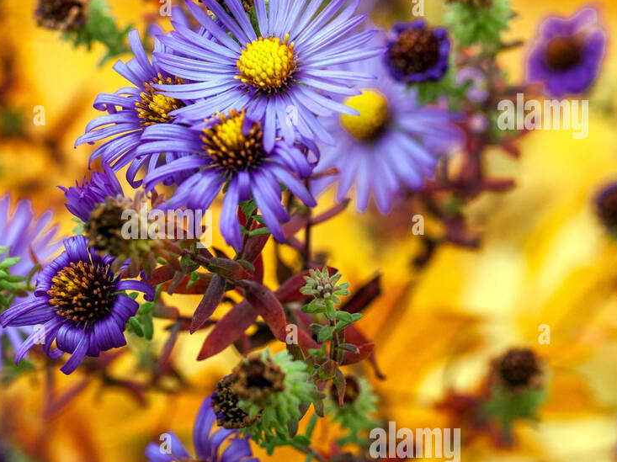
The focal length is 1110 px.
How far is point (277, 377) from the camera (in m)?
0.135
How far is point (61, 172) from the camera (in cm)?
24.6
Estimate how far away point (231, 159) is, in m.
0.142
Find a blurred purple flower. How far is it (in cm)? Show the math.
Position in the image: (567, 53)
Endpoints: (545, 89), (594, 8)
Span in pixels = √((594 − 545)² + (89 − 8)²) = 95 px
Actual span ≈ 1.8 cm
Distance from the camera = focal length × actual span / span in pixels = 1110 × 1.8 / 95 = 21.0 cm
